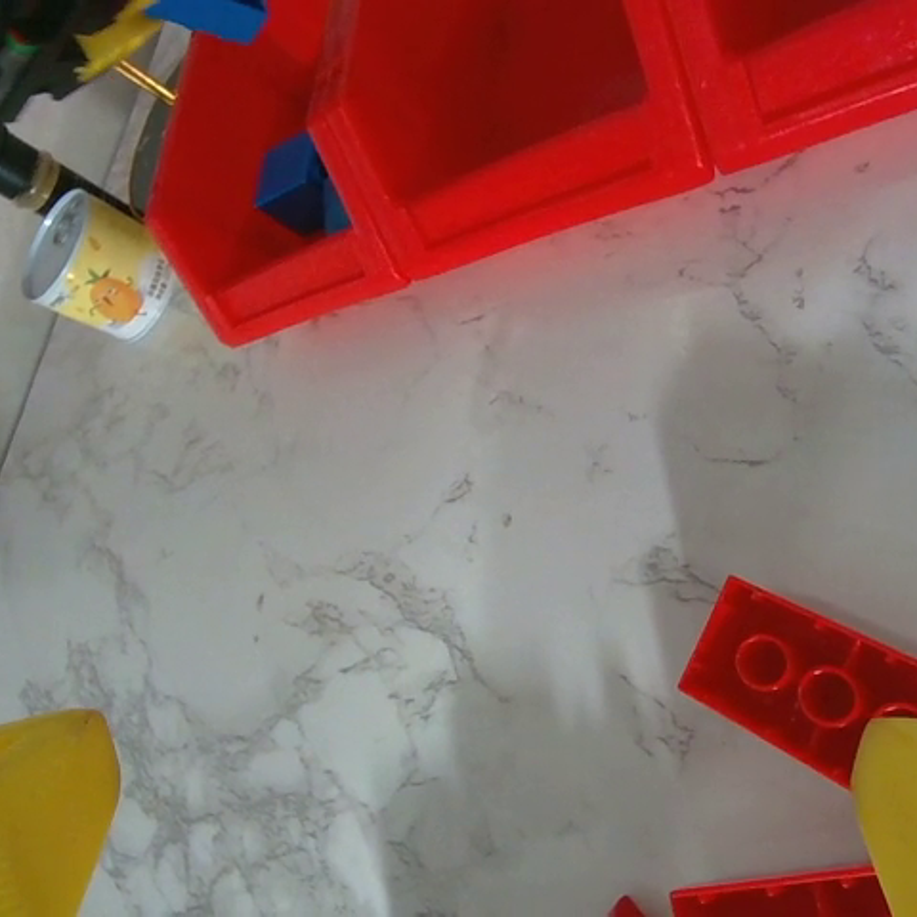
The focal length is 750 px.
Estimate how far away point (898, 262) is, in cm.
20.6
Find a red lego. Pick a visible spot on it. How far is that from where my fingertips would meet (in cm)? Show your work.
Where the fingertips would meet: at (485, 754), depth ≈ 9.3 cm
Red lego: at (801, 679), depth ≈ 17.4 cm
Forward = object depth − fingertip depth = 17.4 − 9.3 = 8.1 cm
Right of the fingertips ≈ 7.4 cm
Down from the fingertips ≈ 1.4 cm
Total distance = √(forward² + right² + down²) = √(8.1² + 7.4² + 1.4²) = 11.1 cm
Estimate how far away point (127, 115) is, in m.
0.693
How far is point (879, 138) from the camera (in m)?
0.220
